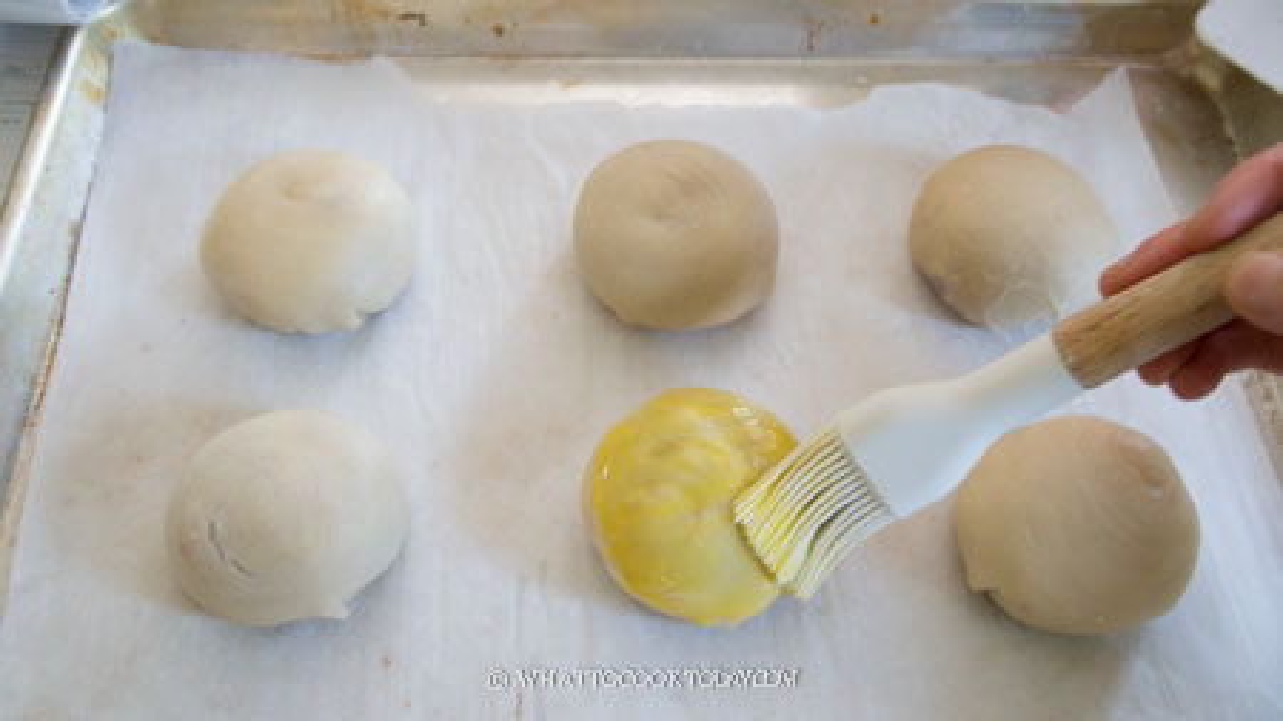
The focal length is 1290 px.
**What's the depth of the round dough ball at (286, 520) in this frame, in inches?**
13.5

**When you look at this picture and think about how far things are from the camera, which would you say is nearer, point (831, 300) or the dough ball at (1079, 525)?**
dough ball at (1079, 525)

**Where along the depth axis is the white brush head at (890, 463), counting from the camera, in inches?**
12.1

**Please tell me the depth of point (357, 494) as seen from the camera. Answer in inches.**
13.9

**please estimate depth for point (55, 143)
Answer in inches.**
16.6

